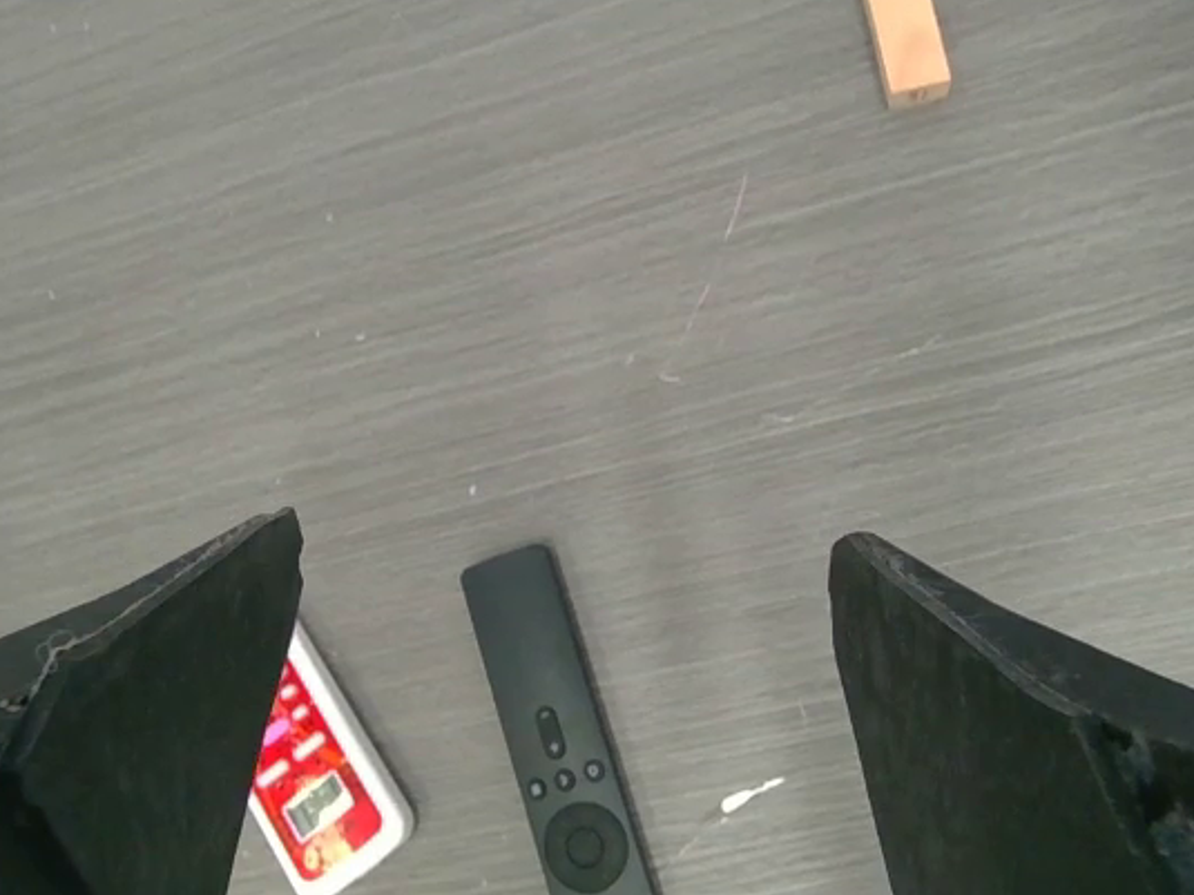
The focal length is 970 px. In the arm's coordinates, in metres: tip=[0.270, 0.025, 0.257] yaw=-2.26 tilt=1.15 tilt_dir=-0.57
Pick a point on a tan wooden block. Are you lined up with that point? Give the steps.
Tan wooden block: pixel (911, 56)
Where the gripper would land if lowered vertically: (724, 629)
Error right in the picture ≈ 0.086 m
Error up in the picture ≈ 0.230 m
Picture right, in the arm's axes = (cos(yaw), sin(yaw)) = (cos(-2.26), sin(-2.26)) = (-0.636, -0.772)
Picture up, in the arm's axes = (-sin(yaw), cos(yaw)) = (0.772, -0.636)
Move = error right × picture right + error up × picture up = 0.086 × (-0.636, -0.772) + 0.230 × (0.772, -0.636) = (0.123, -0.213) m
New position = tip + move = (0.270, 0.025) + (0.123, -0.213) = (0.393, -0.188) m
Distance to move = √(0.123² + (-0.213)²) = 0.246 m
Lined up (within 0.02 m)? 0.246 ≥ 0.02, so no
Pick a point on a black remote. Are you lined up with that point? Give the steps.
Black remote: pixel (597, 867)
Where the gripper would land if lowered vertically: (724, 629)
Error right in the picture ≈ -0.049 m
Error up in the picture ≈ -0.088 m
Picture right, in the arm's axes = (cos(yaw), sin(yaw)) = (cos(-2.26), sin(-2.26)) = (-0.636, -0.772)
Picture up, in the arm's axes = (-sin(yaw), cos(yaw)) = (0.772, -0.636)
Move = error right × picture right + error up × picture up = -0.049 × (-0.636, -0.772) + (-0.088) × (0.772, -0.636) = (-0.037, 0.094) m
New position = tip + move = (0.270, 0.025) + (-0.037, 0.094) = (0.233, 0.119) m
Distance to move = √((-0.037)² + 0.094²) = 0.101 m
Lined up (within 0.02 m)? 0.101 ≥ 0.02, so no
